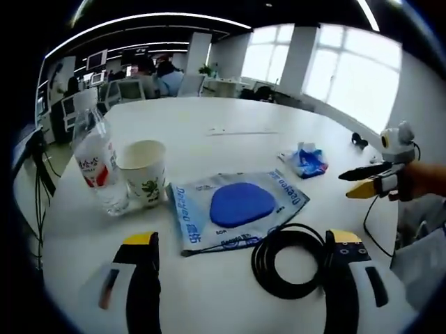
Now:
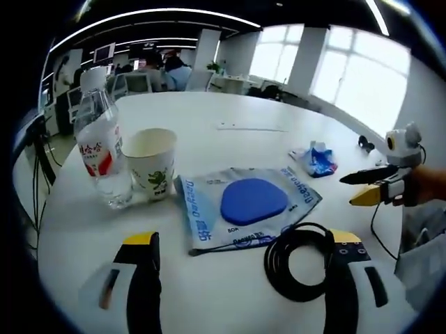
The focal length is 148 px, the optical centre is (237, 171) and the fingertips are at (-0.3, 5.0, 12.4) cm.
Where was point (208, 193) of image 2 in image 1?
[197, 199]
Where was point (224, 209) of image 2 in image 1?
[213, 212]
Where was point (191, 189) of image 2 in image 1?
[181, 196]
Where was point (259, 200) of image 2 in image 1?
[247, 203]
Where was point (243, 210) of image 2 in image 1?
[232, 213]
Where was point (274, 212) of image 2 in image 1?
[262, 214]
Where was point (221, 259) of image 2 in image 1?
[211, 260]
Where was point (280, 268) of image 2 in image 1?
[267, 268]
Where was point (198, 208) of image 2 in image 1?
[189, 212]
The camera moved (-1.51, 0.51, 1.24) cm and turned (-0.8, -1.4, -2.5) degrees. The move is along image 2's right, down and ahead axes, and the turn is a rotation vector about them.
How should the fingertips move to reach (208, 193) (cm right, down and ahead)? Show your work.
Same point in image 1: (197, 199)
Lens distortion: small
Corrected for the turn = (197, 199) rotated by (0.8, 1.4, 2.5) degrees = (200, 195)
Parallax in x = 200 - 208 = -8 px, too small to triangulate
Depth ≈ 20.3 cm
Right of the camera = (x - centre x) * depth / focal length = (208 - 237) * 20.3 / 148 = -4.0 cm
Down from the camera = (y - centre y) * depth / focal length = (193 - 171) * 20.3 / 148 = 3.0 cm
Offset = (right, down, depth) - fingertips = (-4.0, 3.0, 20.3) - (-0.3, 5.0, 12.4) = (-3.7, -2.0, 7.9) cm
Between the fingers? no
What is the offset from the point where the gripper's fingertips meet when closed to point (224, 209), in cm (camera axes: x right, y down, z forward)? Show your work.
Same point in image 1: (213, 212)
Lens distortion: small
Corrected for the turn = (213, 212) rotated by (0.8, 1.4, 2.5) degrees = (215, 209)
Parallax in x = 215 - 224 = -9 px, too small to triangulate
Depth ≈ 19.0 cm
Right of the camera = (x - centre x) * depth / focal length = (224 - 237) * 19.0 / 148 = -1.7 cm
Down from the camera = (y - centre y) * depth / focal length = (209 - 171) * 19.0 / 148 = 4.9 cm
Offset = (right, down, depth) - fingertips = (-1.7, 4.9, 19.0) - (-0.3, 5.0, 12.4) = (-1.4, -0.1, 6.6) cm
Between the fingers? no
